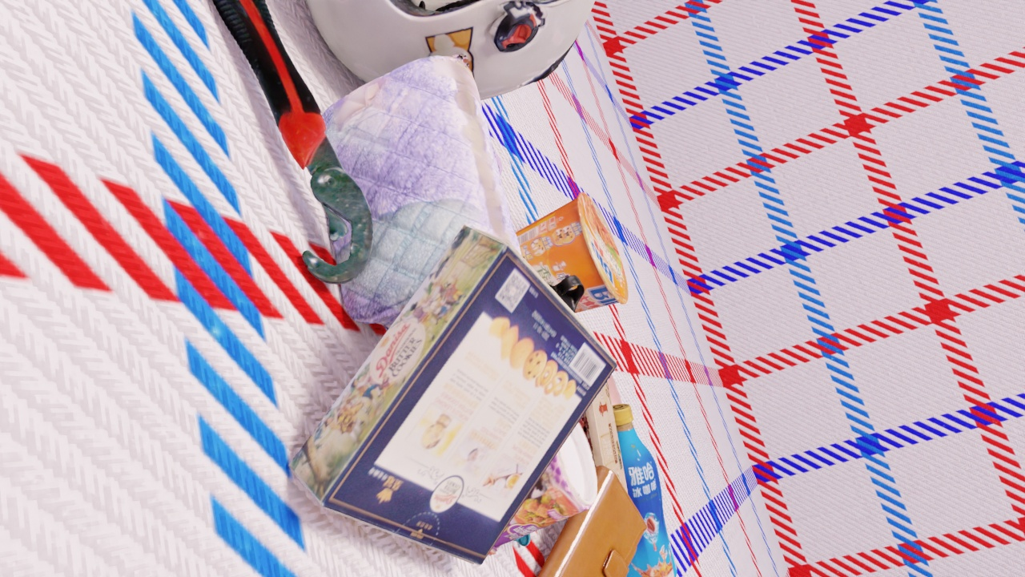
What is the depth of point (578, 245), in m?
0.881
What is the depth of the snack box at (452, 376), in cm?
48.8
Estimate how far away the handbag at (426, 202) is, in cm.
56.2
